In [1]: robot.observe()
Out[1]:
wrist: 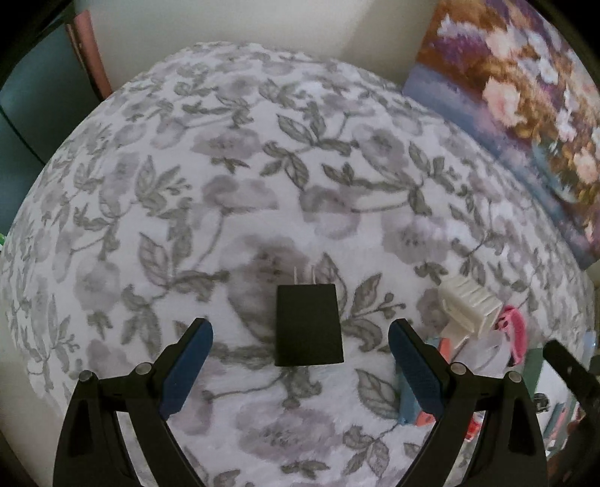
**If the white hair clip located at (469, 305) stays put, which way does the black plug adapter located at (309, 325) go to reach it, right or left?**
Right.

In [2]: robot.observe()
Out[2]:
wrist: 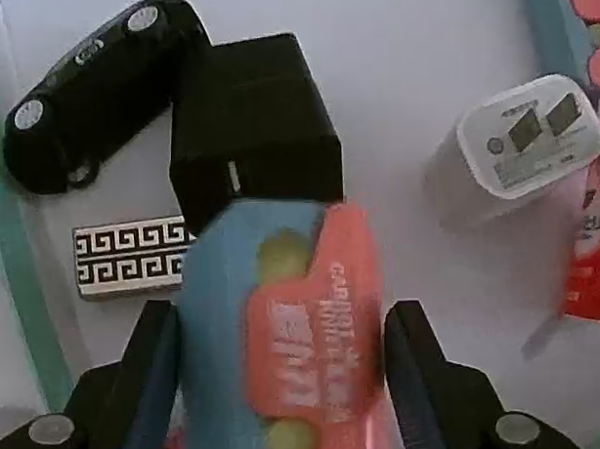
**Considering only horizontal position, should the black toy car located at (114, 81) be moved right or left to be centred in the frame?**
Right.

